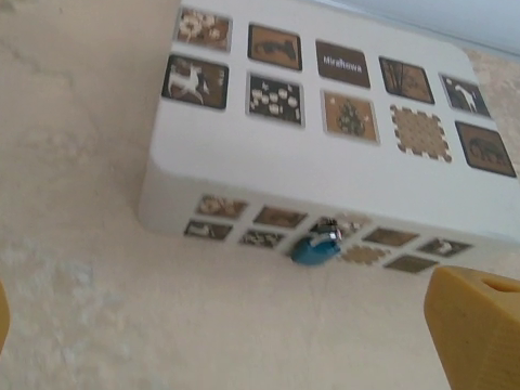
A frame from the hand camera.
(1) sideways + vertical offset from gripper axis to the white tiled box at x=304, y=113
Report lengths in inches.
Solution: Right: 2.3 inches, down: 1.3 inches.
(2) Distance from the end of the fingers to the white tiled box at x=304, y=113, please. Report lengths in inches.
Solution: About 7.4 inches.
